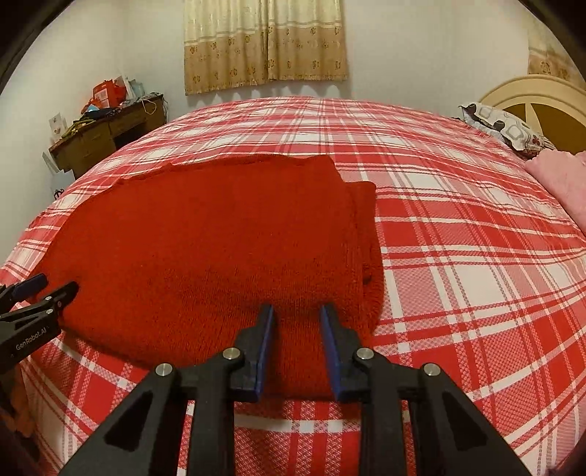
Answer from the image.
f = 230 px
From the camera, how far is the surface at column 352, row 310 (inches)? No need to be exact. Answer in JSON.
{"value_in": 4}
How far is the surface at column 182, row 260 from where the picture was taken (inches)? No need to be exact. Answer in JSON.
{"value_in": 6}
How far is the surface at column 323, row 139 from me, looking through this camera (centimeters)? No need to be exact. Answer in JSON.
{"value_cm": 37}
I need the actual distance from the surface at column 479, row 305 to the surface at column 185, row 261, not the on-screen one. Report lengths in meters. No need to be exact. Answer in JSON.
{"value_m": 0.22}
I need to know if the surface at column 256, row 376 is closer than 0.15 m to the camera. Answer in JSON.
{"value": true}
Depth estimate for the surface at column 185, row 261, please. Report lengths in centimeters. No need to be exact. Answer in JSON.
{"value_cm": 14}
